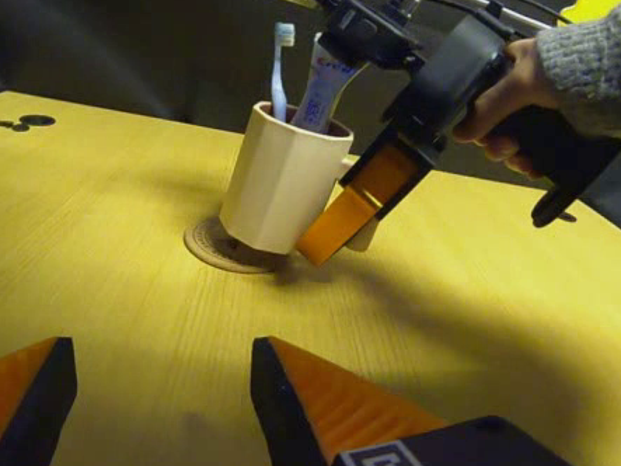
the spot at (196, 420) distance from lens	22 centimeters
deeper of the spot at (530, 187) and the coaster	the spot at (530, 187)
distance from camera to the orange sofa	not in view
